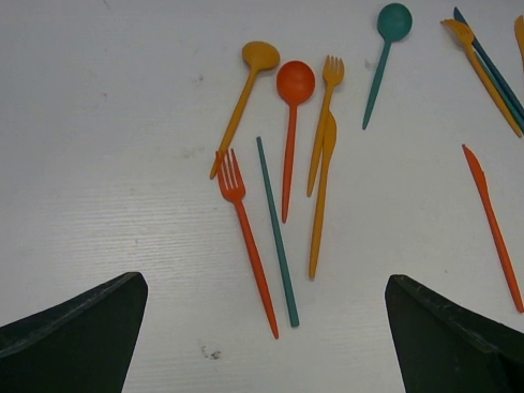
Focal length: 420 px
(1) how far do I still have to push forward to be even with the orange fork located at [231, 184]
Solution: Moving straight along its axis, the tool tip reaches the level of the orange fork located at [231, 184] after 20.2 cm.
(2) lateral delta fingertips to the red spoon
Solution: Taken left-right from the claw, the red spoon is located 2.0 cm right.
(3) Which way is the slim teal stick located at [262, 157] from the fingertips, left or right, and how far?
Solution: Taken left-right from the claw, the slim teal stick located at [262, 157] is located 1.4 cm left.
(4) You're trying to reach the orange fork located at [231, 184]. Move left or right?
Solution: Horizontally, the orange fork located at [231, 184] is offset from the gripper to the left.
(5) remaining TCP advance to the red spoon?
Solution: The approach depth from the fingertips to the red spoon is about 31.0 cm.
